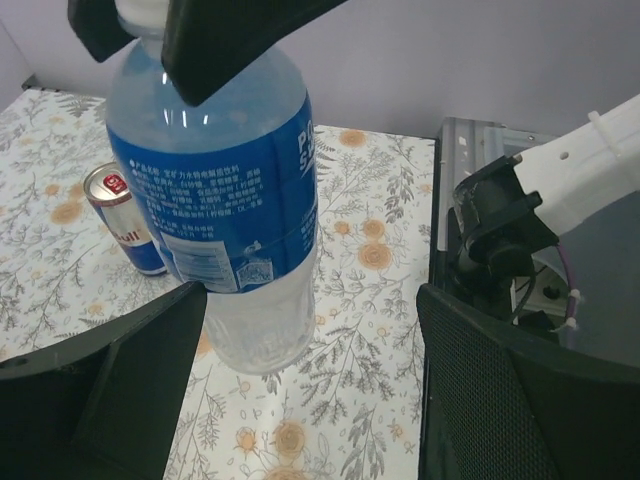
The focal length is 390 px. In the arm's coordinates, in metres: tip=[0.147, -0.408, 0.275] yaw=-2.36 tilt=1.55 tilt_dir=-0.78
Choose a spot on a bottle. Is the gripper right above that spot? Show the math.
Bottle: pixel (218, 172)
Where the gripper would land: (308, 441)
Gap right in the image ≈ -0.023 m
Gap up in the image ≈ -0.003 m
Image right, in the arm's axes = (cos(yaw), sin(yaw)) = (cos(-2.36), sin(-2.36)) = (-0.710, -0.704)
Image up, in the arm's axes = (-sin(yaw), cos(yaw)) = (0.704, -0.710)
Move = gap right × image right + gap up × image up = -0.023 × (-0.710, -0.704) + (-0.003) × (0.704, -0.710) = (0.014, 0.018) m
Target = tip + move = (0.147, -0.408) + (0.014, 0.018) = (0.161, -0.390) m
Length of the move = √(0.014² + 0.018²) = 0.023 m
Lined up (within 0.02 m)? 0.023 ≥ 0.02, so no
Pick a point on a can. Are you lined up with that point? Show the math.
Can: pixel (107, 192)
Where the gripper would land: (308, 441)
Gap right in the image ≈ -0.185 m
Gap up in the image ≈ 0.175 m
Image right, in the arm's axes = (cos(yaw), sin(yaw)) = (cos(-2.36), sin(-2.36)) = (-0.710, -0.704)
Image up, in the arm's axes = (-sin(yaw), cos(yaw)) = (0.704, -0.710)
Move = gap right × image right + gap up × image up = -0.185 × (-0.710, -0.704) + 0.175 × (0.704, -0.710) = (0.255, 0.006) m
Target = tip + move = (0.147, -0.408) + (0.255, 0.006) = (0.402, -0.402) m
Length of the move = √(0.255² + 0.006²) = 0.255 m
Lined up (within 0.02 m)? 0.255 ≥ 0.02, so no
